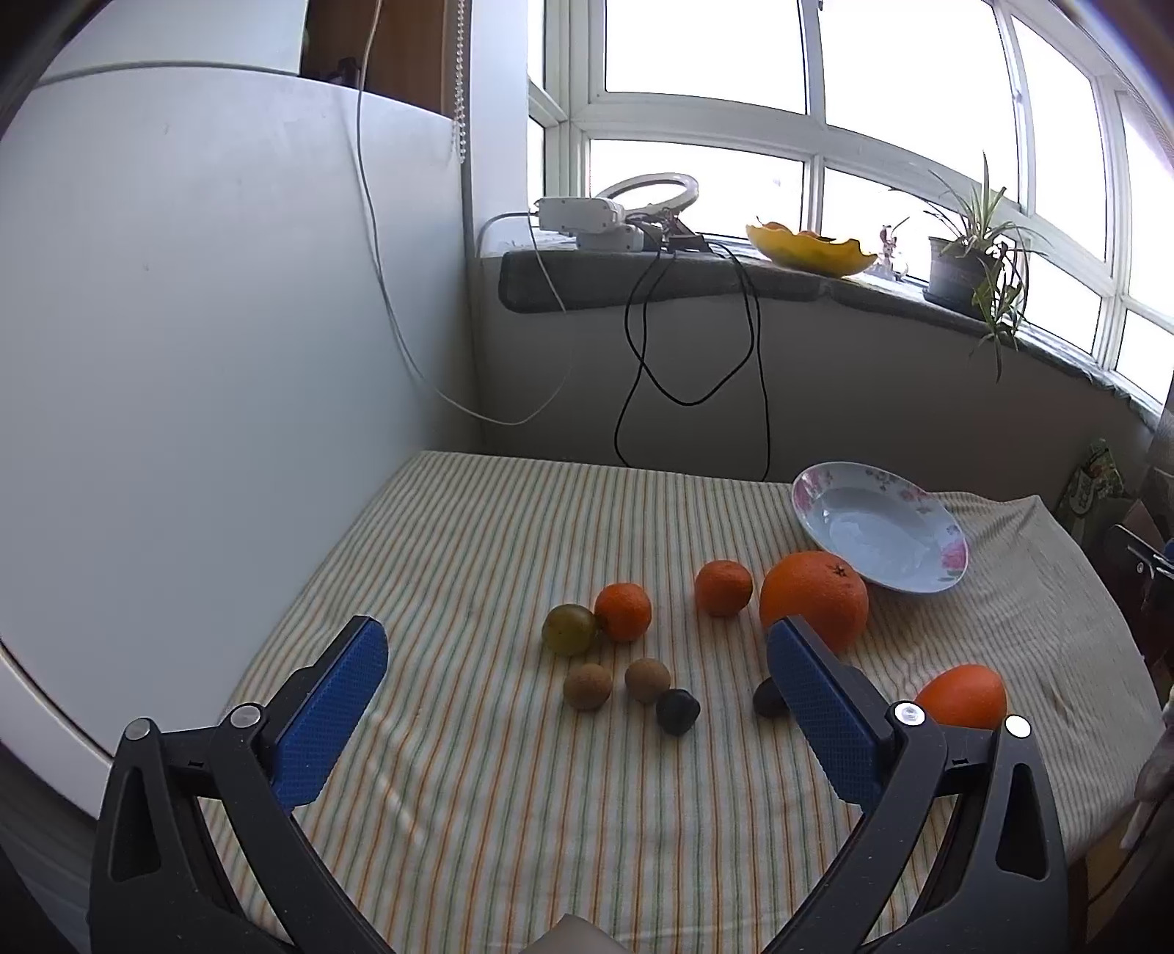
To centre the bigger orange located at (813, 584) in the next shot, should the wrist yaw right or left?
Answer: right
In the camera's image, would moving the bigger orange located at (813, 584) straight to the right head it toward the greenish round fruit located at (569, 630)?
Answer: no
